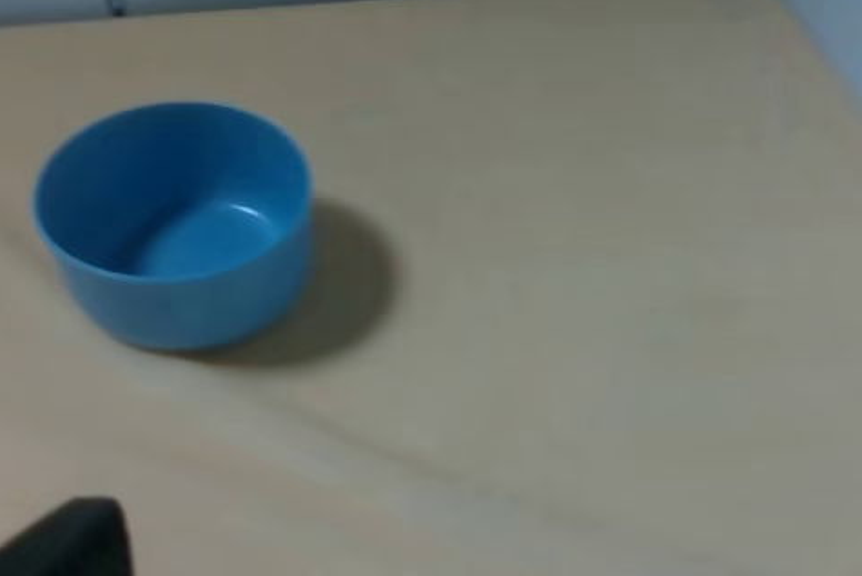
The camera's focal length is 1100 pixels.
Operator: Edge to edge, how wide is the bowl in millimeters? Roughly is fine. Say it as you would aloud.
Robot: one hundred ten millimetres
